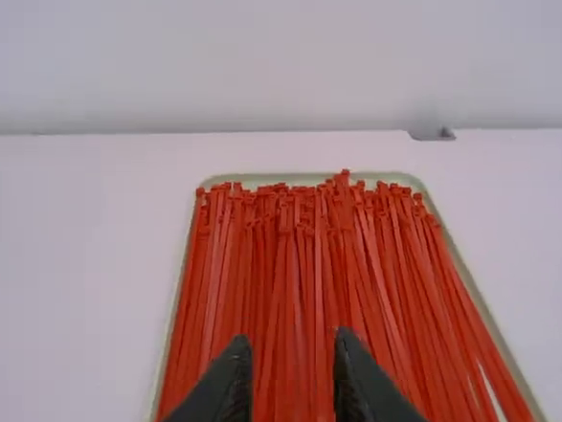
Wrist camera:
**Question:** Depth to the surface at 535,403, please.
**Answer:** 10 inches

**Question:** How distant is the surface at 80,122 from the tray at 190,230?
**Answer:** 12 inches

**Question:** The surface at 359,328 or the surface at 56,237, farther from camera?
**Answer:** the surface at 56,237

**Question:** I'd like to know which is nearer the camera: the tray at 190,230 or the surface at 181,5.
**Answer:** the tray at 190,230

**Question:** In this photo, does the surface at 208,355 lie less than 26 inches from the point the shot was taken from? Yes or no?
**Answer:** yes

**Question:** Next, the distance between the surface at 208,355 and the surface at 181,5.
**Answer:** 16 inches

**Question:** Please tell me the depth of the surface at 262,75 as seen from the camera.
**Answer:** 20 inches

**Question:** How far away does the surface at 80,122 sit from the point where this was shot?
**Answer:** 22 inches

